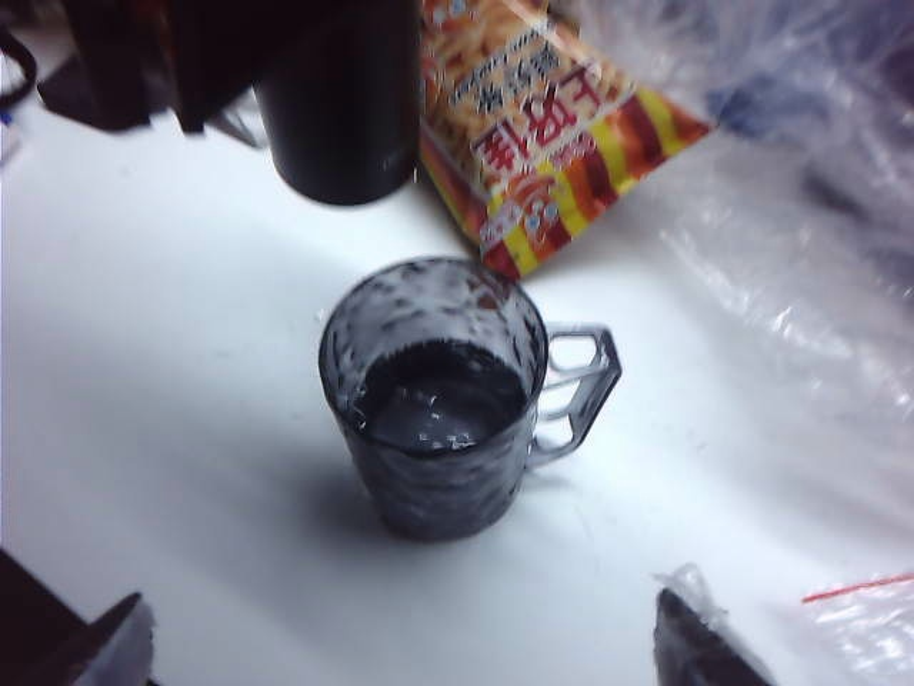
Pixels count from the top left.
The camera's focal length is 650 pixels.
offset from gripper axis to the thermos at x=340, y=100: 0.036 meters left, 0.036 meters up
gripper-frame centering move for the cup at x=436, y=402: 0.008 meters left, 0.098 meters down
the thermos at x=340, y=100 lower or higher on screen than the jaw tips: higher
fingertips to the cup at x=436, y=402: 0.203 meters
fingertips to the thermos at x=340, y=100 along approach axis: 0.165 meters
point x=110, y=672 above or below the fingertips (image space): below
